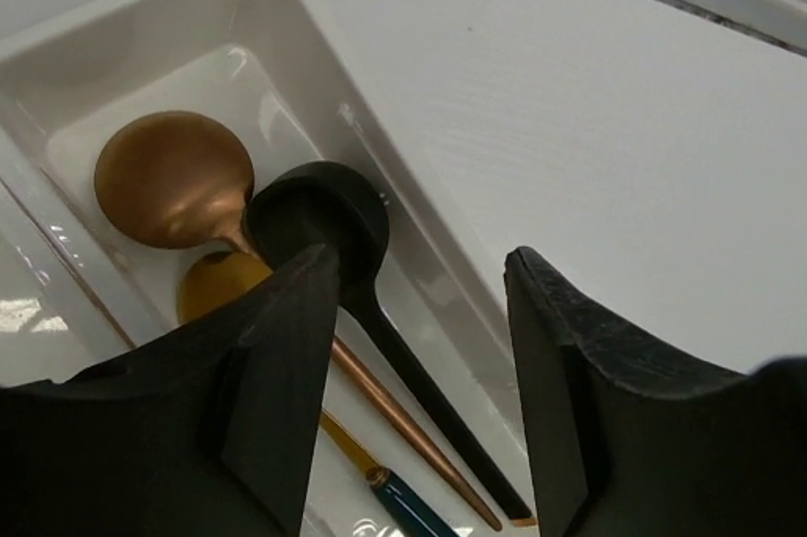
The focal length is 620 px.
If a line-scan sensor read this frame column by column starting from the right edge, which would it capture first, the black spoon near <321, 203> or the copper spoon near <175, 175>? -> the black spoon
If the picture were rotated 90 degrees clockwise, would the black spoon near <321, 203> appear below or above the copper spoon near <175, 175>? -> below
